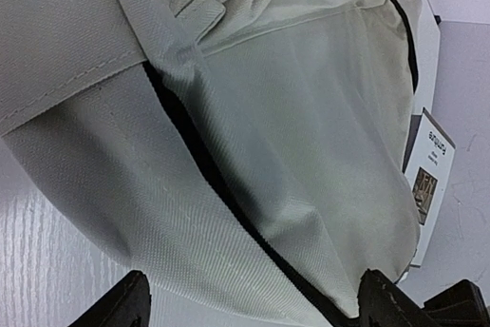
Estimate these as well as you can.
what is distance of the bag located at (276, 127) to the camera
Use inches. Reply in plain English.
I'd say 6.2 in.

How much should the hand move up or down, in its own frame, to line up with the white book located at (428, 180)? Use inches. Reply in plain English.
Go 7.1 in down.

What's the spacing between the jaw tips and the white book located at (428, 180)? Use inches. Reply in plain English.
17.0 in away.

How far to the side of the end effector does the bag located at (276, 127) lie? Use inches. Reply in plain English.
0.3 in right, approximately.

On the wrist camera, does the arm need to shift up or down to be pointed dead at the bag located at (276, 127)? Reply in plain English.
In the picture, up.

